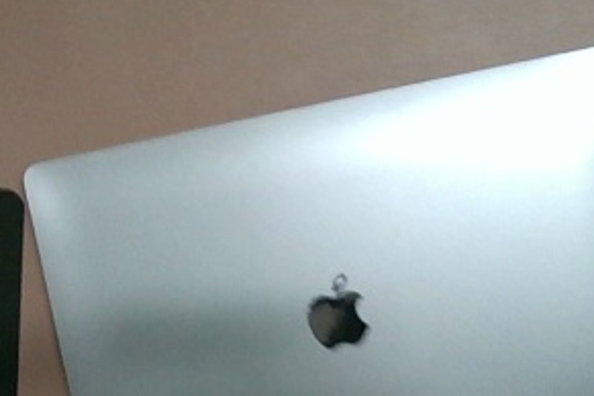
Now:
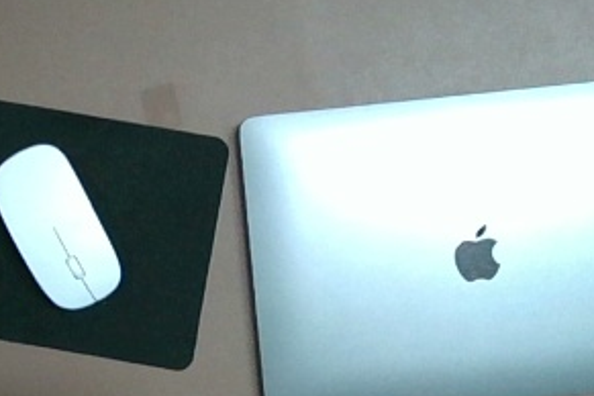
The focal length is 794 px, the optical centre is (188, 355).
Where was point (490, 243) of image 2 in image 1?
[353, 298]
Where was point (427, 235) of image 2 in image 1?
[269, 293]
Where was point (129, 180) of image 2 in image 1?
out of view
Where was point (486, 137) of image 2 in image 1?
[339, 160]
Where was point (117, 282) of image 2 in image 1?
out of view
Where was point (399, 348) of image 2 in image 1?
out of view
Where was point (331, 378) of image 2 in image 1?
out of view
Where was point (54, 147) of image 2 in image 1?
out of view
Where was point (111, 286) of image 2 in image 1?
out of view
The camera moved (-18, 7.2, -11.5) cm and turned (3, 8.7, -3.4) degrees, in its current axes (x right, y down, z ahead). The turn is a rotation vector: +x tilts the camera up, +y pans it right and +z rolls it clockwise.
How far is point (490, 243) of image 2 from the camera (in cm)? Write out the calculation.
In image 1: (353, 298)
Lens distortion: small
Without the rotation = (353, 298) rotated by (-3, -8.7, 3.4) degrees = (232, 347)
Parallax in x = 232 - 490 = -258 px
Pixels from centre = 232 - 188 = 44 px
Depth = (focal length * move right - pixels from centre * move ahead) / parallax = (794 * (-18) - 44 * (-11.5)) / (-258) = (-14292 - (-506)) / (-258) = -13786 / (-258) = 53.4 cm
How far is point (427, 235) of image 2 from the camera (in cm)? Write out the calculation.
In image 1: (269, 293)
Lens distortion: small
Without the rotation = (269, 293) rotated by (-3, -8.7, 3.4) degrees = (150, 336)
Parallax in x = 150 - 427 = -277 px
Pixels from centre = 150 - 188 = -38 px
Depth = (focal length * move right - pixels from centre * move ahead) / parallax = (794 * (-18) - (-38) * (-11.5)) / (-277) = (-14292 - 437) / (-277) = -14729 / (-277) = 53.2 cm
